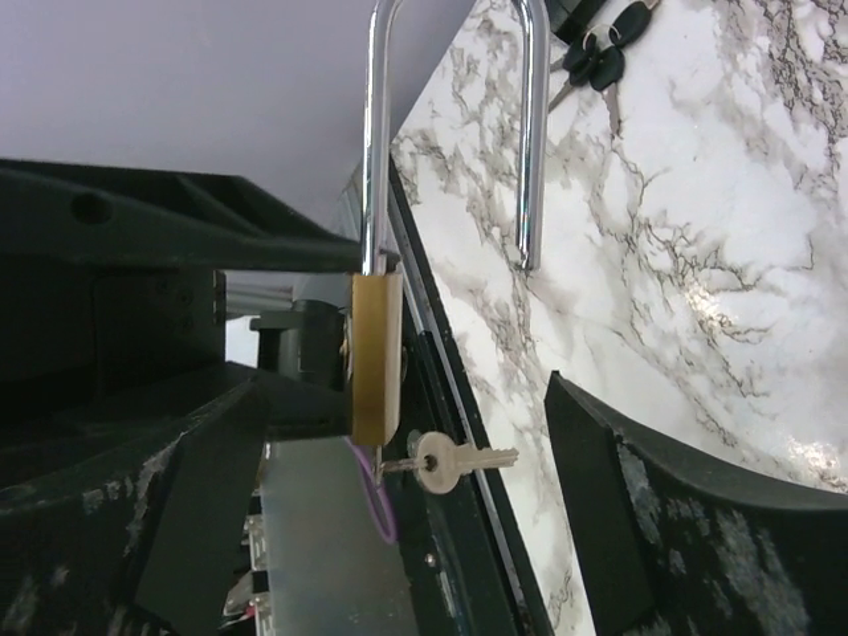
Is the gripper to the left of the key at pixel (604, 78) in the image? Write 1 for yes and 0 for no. 1
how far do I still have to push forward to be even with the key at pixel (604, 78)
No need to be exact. 28cm
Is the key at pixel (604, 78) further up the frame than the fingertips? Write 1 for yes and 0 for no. 1
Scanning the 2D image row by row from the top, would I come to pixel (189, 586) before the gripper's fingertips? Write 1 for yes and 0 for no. 0
